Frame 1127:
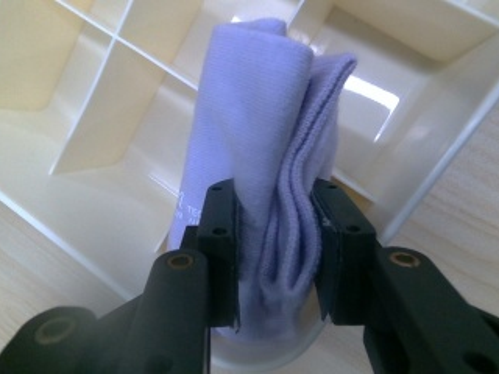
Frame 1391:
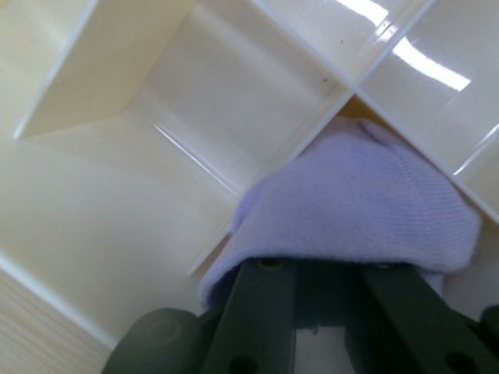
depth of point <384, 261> approx. 6.9 centimeters
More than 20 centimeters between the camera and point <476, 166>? nope
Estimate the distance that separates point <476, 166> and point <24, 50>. approx. 16.3 centimeters
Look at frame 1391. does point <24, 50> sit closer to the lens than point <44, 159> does nope
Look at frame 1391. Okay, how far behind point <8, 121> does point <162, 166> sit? approx. 3.1 centimeters
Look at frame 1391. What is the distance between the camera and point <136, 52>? approx. 10.9 centimeters
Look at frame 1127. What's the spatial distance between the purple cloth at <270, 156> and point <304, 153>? approx. 1.0 centimeters
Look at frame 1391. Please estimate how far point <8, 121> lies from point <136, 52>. approx. 4.1 centimeters
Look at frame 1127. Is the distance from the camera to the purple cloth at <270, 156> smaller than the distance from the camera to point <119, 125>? yep
